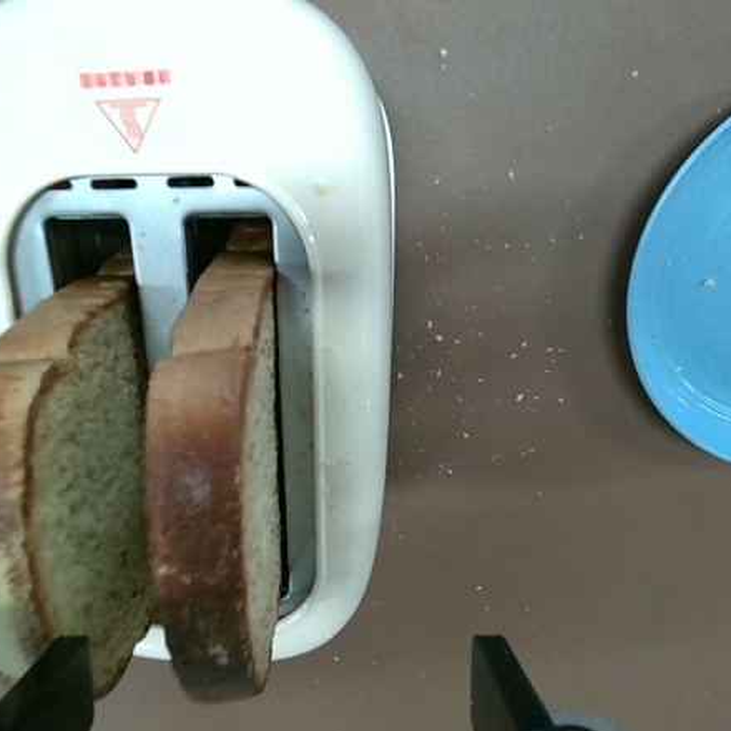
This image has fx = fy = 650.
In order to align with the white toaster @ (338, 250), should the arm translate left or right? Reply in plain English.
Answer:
Relative to my fingers, the white toaster @ (338, 250) is on my right.
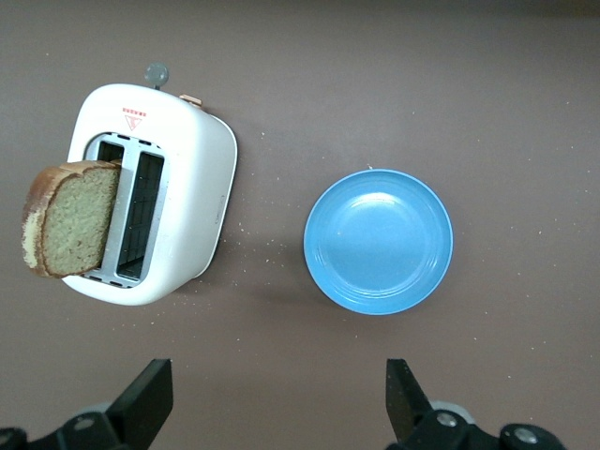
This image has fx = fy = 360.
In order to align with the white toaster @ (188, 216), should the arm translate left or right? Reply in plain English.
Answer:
Relative to my fingers, the white toaster @ (188, 216) is on my left.
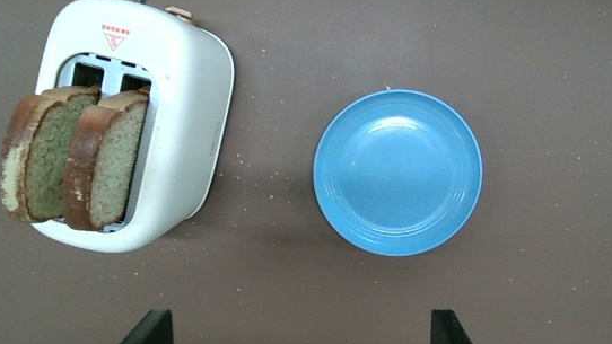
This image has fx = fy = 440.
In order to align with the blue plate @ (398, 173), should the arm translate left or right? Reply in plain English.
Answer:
Relative to my fingers, the blue plate @ (398, 173) is on my right.
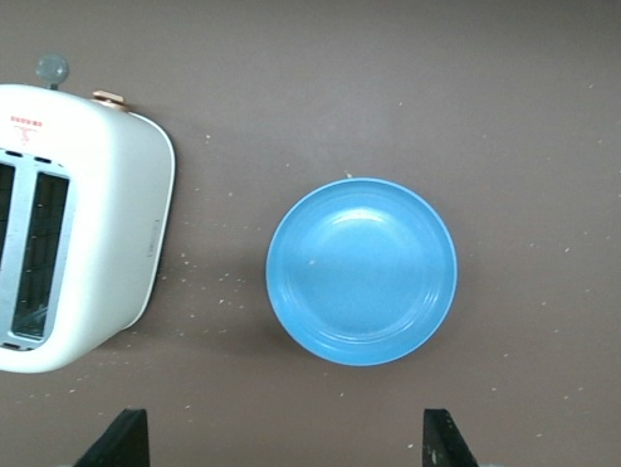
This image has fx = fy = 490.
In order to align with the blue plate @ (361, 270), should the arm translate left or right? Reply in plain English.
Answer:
Relative to my fingers, the blue plate @ (361, 270) is on my right.
